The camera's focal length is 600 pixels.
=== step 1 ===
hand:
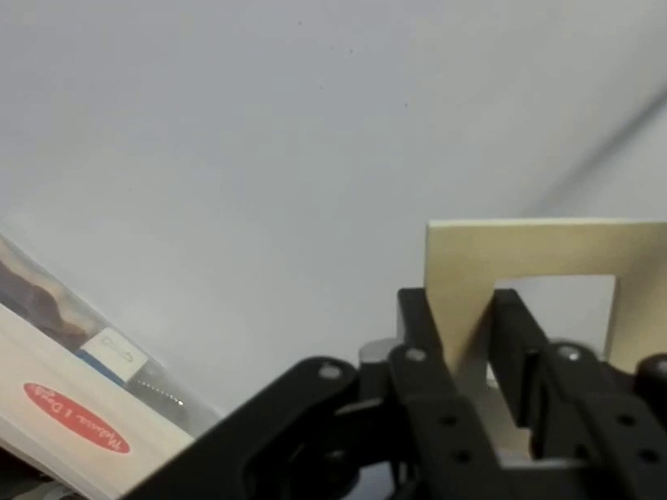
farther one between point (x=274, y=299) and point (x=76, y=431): Point (x=274, y=299)
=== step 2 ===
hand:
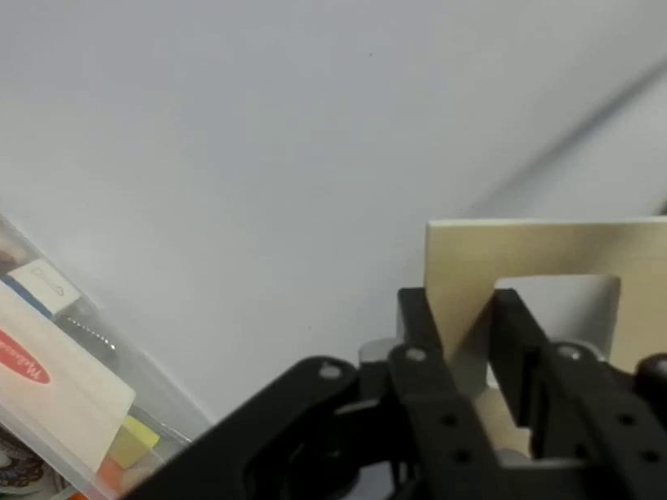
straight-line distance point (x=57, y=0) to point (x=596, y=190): 27 cm
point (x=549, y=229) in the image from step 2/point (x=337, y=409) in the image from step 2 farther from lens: Point (x=549, y=229) in the image from step 2
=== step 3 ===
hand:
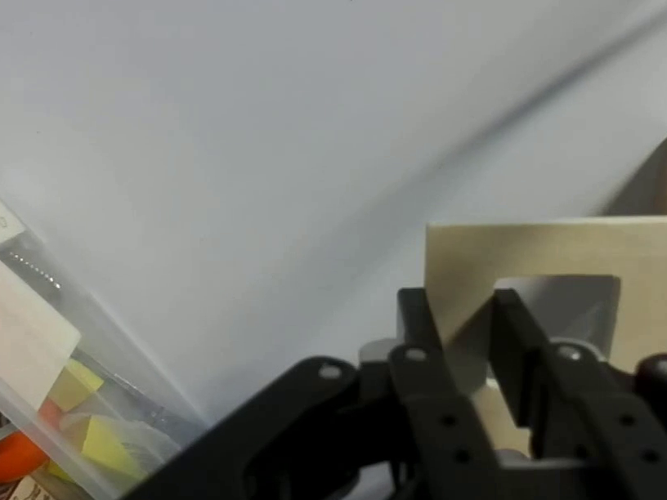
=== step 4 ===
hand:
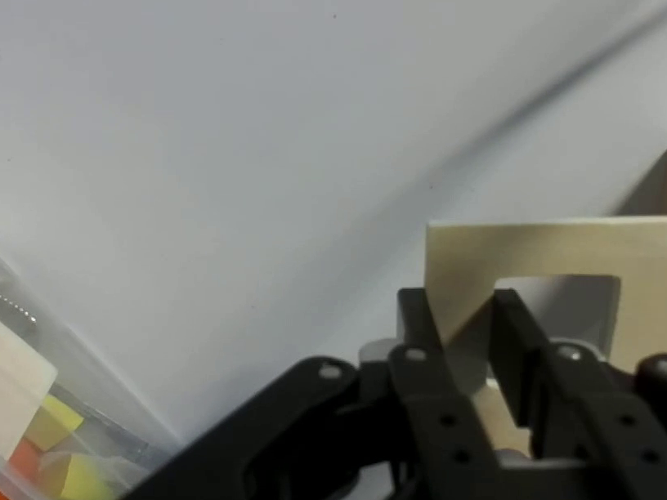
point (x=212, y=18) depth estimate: 26 cm
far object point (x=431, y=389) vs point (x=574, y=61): Point (x=574, y=61)
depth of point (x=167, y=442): 34 cm
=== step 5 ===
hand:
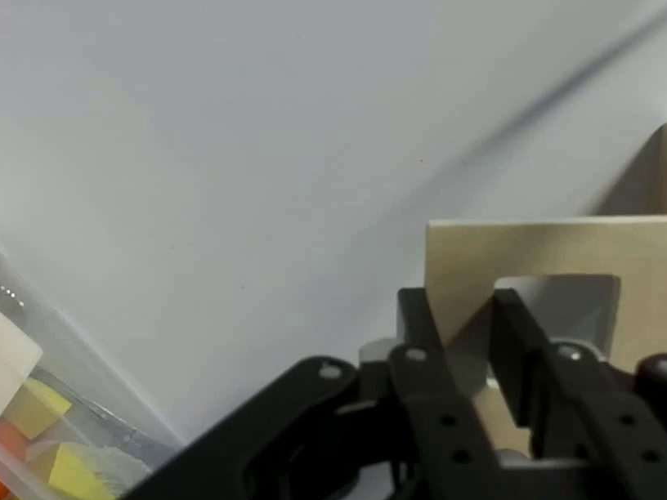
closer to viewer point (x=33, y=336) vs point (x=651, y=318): Point (x=651, y=318)
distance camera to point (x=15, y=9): 26 cm
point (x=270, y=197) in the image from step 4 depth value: 29 cm
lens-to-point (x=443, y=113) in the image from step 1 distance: 28 cm
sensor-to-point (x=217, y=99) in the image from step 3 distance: 29 cm
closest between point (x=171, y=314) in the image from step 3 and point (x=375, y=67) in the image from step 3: Point (x=375, y=67) in the image from step 3
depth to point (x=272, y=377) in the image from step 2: 34 cm
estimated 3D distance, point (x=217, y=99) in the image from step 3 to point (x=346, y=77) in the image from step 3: 6 cm
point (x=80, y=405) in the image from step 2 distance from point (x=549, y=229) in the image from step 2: 23 cm
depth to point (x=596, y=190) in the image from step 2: 29 cm
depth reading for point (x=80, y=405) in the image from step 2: 28 cm
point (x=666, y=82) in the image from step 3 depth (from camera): 27 cm
